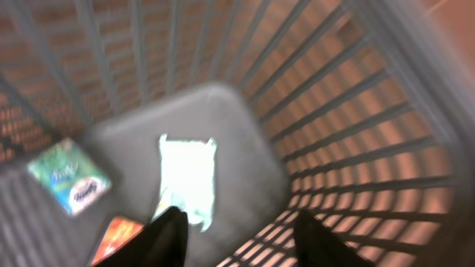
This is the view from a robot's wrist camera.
[request] Approaching the pale green packet at pixel (187,185) to sweep it apart from the mint-green packet at pixel (63,169): come at it from the left or right, in camera terms?
1) left
2) right
[reply] 1)
[request] In pixel coordinates, is x of the pale green packet at pixel (187,185) minus x of the mint-green packet at pixel (63,169) negative or positive?
1) negative
2) positive
[reply] 2)
